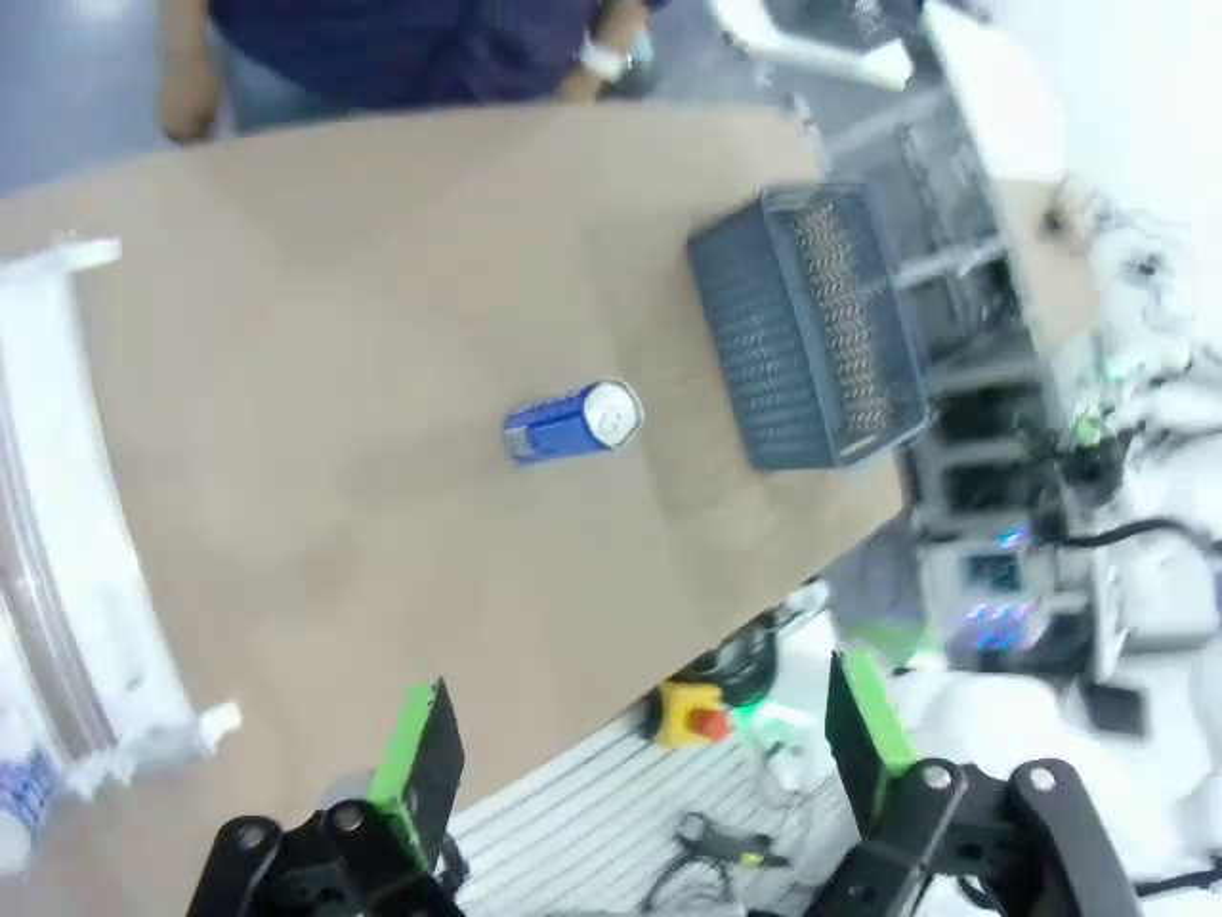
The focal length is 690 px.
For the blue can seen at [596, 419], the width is 4.8 centimeters.
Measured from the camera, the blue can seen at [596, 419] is 49.9 centimeters away.
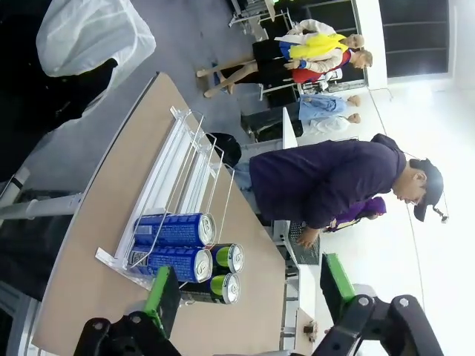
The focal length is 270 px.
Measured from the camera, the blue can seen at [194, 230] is 38.0 centimeters away.
